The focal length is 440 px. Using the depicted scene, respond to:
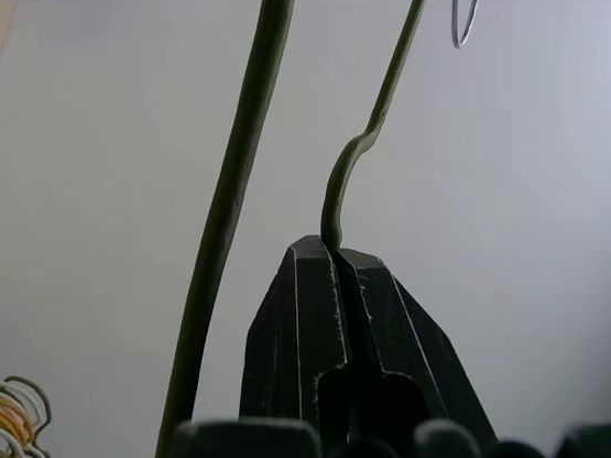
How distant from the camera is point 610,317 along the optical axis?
2.745ft

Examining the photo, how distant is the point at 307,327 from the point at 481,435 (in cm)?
2.7

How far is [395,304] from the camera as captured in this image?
71mm

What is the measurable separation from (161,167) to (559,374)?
2.648 ft

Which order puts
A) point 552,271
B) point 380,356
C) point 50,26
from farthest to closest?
point 552,271, point 50,26, point 380,356

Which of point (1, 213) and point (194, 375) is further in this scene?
point (1, 213)

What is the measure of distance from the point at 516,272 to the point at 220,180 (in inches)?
31.29

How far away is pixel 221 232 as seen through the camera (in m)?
0.08

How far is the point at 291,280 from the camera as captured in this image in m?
0.07

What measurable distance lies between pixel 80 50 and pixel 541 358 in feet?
2.92

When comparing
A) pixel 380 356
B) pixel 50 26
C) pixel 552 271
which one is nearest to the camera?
pixel 380 356

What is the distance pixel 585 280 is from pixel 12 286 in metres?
0.93

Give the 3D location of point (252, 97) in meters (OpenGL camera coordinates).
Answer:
(-0.009, 0.023, -0.077)

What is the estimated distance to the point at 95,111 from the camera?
1.700 feet

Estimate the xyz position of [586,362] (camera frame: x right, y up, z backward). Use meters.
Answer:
(0.540, -0.258, -0.842)

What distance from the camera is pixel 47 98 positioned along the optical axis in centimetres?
50.3

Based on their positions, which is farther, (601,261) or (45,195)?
(601,261)

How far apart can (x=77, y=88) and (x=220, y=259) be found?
523 millimetres

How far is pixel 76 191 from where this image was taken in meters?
0.53

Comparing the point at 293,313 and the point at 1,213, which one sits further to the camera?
the point at 1,213

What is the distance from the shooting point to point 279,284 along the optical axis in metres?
0.07

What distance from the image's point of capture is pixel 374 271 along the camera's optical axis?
0.08m

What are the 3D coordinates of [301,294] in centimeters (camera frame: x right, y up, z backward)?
(-0.1, -1.0, -7.0)
